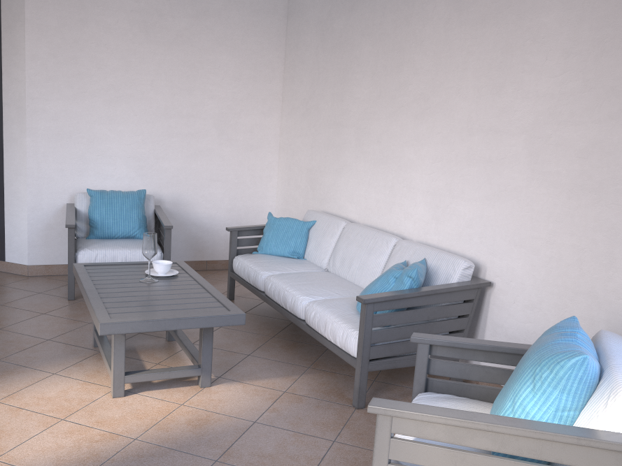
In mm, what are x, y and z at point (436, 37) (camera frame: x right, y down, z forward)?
(777, -1217, 3901)

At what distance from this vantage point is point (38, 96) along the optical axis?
511 centimetres

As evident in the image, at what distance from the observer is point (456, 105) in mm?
3730

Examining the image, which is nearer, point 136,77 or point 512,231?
point 512,231

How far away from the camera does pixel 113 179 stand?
5483 millimetres

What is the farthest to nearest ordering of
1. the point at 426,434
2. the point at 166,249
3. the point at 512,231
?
the point at 166,249 → the point at 512,231 → the point at 426,434

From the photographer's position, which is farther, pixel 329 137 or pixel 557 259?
pixel 329 137

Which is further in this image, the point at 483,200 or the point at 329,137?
the point at 329,137

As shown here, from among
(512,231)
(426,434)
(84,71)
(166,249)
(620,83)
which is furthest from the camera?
(84,71)

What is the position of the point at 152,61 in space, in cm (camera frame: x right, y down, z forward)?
(-140, -151, 546)

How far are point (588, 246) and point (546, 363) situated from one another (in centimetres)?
122

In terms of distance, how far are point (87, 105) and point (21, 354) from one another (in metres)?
2.50

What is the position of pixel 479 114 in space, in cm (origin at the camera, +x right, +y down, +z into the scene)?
(95, -67, 355)

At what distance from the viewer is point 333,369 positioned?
3711 mm

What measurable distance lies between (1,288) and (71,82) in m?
1.80

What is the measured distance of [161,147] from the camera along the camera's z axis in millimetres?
5622

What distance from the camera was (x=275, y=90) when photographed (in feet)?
19.7

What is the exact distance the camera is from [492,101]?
346 centimetres

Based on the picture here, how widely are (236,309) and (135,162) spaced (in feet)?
9.35

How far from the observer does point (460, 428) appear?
179 centimetres

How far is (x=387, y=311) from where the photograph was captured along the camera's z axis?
3308 mm

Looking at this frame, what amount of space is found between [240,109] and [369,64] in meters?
1.68

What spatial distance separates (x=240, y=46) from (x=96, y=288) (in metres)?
3.19
